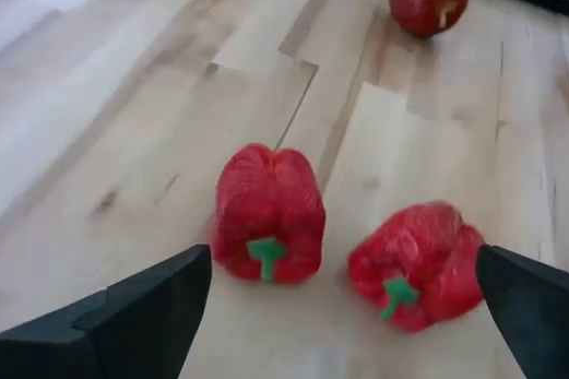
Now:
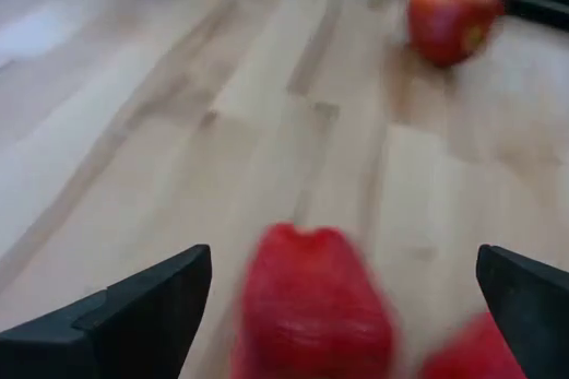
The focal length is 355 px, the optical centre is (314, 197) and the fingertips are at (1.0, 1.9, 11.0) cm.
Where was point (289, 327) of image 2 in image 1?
[250, 203]
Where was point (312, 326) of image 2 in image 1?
[267, 204]
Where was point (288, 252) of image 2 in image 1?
[257, 160]
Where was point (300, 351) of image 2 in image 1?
[255, 218]
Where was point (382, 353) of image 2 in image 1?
[312, 224]
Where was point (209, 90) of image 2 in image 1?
[213, 45]
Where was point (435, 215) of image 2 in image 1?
[387, 159]
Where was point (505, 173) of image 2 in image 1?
[458, 132]
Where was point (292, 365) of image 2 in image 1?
[249, 227]
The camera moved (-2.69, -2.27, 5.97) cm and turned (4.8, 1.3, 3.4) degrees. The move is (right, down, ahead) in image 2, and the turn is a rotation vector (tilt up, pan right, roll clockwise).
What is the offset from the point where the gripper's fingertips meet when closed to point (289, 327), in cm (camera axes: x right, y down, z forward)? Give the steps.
Match in image 1: (250, 203)
Lens distortion: small
With the camera's turn undone = (250, 203) rotated by (-4.8, -1.3, -3.4) degrees = (243, 237)
Parallax in y = 237 - 327 = -90 px
Pixels from centre = 237 - 197 = 40 px
Depth = (focal length × move down - pixels from centre × move ahead) / parallax = (355 × (-2.27) - 40 × 5.97) / (-90) = (-805.85 - 238.8) / (-90) = -1044.65 / (-90) = 11.6 cm
Right of the camera = (x - centre x) × depth / focal length = (289 - 314) × 11.6 / 355 = -0.8 cm
Down from the camera = (y - centre y) × depth / focal length = (327 - 197) × 11.6 / 355 = 4.2 cm
Offset = (right, down, depth) - fingertips = (-0.8, 4.2, 11.6) - (1.0, 1.9, 11.0) = (-1.8, 2.3, 0.6) cm
Is that point where the fingertips would close? no
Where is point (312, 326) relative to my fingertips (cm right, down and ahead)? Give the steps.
Match in image 1: (267, 204)
Lens distortion: small
With the camera's turn undone = (267, 204) rotated by (-4.8, -1.3, -3.4) degrees = (260, 237)
Parallax in y = 237 - 326 = -89 px
Pixels from centre = 237 - 197 = 40 px
Depth = (focal length × move down - pixels from centre × move ahead) / parallax = (355 × (-2.27) - 40 × 5.97) / (-89) = (-805.85 - 238.8) / (-89) = -1044.65 / (-89) = 11.7 cm
Right of the camera = (x - centre x) × depth / focal length = (312 - 314) × 11.7 / 355 = -0.1 cm
Down from the camera = (y - centre y) × depth / focal length = (326 - 197) × 11.7 / 355 = 4.3 cm
Offset = (right, down, depth) - fingertips = (-0.1, 4.3, 11.7) - (1.0, 1.9, 11.0) = (-1.1, 2.4, 0.7) cm
Is that point where the fingertips would close? no
